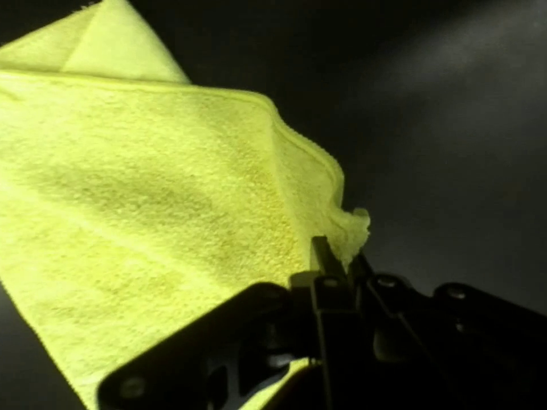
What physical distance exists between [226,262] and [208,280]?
0.015 m

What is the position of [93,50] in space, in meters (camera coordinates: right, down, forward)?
(-0.105, -0.089, 0.239)

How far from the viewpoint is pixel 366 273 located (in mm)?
139

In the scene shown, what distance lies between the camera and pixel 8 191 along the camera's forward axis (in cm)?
24.2

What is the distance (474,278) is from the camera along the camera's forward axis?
0.890ft

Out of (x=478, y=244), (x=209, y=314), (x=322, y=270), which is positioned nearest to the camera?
(x=209, y=314)

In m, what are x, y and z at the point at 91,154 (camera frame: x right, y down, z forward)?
(-0.107, -0.030, 0.242)

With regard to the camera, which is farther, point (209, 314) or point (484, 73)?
point (484, 73)

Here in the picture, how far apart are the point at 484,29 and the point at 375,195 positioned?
0.375ft

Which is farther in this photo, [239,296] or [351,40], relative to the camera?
[351,40]

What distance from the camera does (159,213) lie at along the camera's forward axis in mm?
243

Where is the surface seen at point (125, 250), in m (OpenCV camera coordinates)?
(-0.088, 0.027, 0.245)

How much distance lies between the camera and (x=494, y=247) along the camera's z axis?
269mm

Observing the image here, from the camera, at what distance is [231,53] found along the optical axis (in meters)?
0.250

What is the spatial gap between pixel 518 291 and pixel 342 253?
173 mm

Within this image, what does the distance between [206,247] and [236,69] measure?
108mm

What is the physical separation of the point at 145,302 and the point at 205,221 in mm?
62

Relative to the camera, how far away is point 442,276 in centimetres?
27.1

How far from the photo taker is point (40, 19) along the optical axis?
0.803 ft

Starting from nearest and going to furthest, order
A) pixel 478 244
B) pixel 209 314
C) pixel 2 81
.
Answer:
1. pixel 209 314
2. pixel 2 81
3. pixel 478 244

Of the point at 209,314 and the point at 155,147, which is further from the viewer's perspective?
the point at 155,147

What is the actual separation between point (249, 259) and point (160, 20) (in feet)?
0.497

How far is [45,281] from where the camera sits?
0.251m
